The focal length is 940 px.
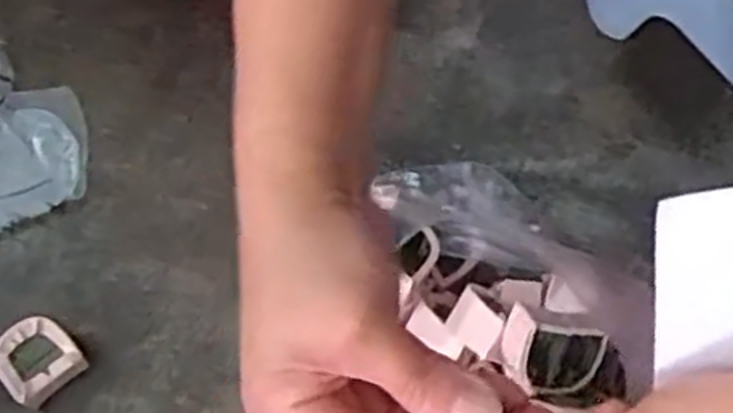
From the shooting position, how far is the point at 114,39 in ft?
2.141

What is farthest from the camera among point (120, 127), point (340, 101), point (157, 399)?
point (120, 127)

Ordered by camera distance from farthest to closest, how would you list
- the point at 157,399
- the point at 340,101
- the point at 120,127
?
the point at 120,127
the point at 157,399
the point at 340,101

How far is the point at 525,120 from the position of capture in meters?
0.652

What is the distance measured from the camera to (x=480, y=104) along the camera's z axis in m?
0.650

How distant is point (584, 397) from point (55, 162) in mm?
373

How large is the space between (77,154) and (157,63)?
8.5 cm

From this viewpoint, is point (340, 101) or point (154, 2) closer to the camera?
point (340, 101)

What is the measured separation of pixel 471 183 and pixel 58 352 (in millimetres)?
280

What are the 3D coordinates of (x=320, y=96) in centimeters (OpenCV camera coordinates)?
(-1.6, -3.9, 33.4)

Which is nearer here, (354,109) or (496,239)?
(354,109)

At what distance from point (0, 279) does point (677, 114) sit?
463mm

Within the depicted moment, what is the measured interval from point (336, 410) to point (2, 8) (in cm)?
47.4

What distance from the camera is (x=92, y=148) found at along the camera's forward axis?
63.3 centimetres

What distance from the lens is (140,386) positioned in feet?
1.916

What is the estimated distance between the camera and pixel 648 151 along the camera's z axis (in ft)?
2.097

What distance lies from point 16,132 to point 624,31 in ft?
1.392

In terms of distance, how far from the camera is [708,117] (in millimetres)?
640

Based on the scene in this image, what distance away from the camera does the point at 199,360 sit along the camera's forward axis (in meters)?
0.594

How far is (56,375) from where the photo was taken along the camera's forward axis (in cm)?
56.7

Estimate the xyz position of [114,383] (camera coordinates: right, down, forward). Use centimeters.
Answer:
(-15.8, 11.1, 58.1)

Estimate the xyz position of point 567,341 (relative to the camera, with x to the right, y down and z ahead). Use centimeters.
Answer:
(10.2, 6.9, 48.2)

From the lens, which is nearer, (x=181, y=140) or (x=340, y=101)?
(x=340, y=101)
